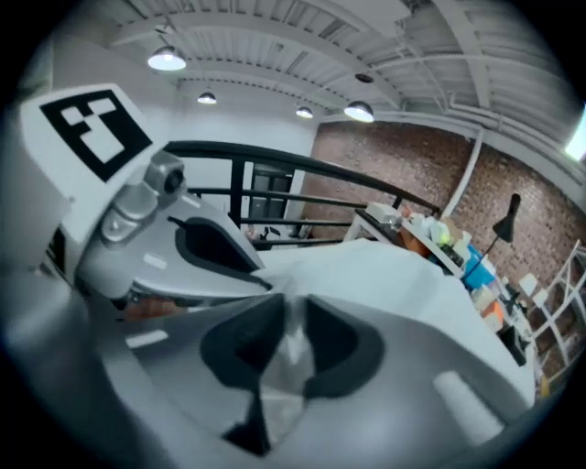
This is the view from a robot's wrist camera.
### distance camera the point at (332,201)
In m, please. Digits only.
0.89

### distance camera the point at (189,178)
In m, please. Digits only.
4.36

### distance camera the point at (299,110)
In m, please. Digits only.
3.47

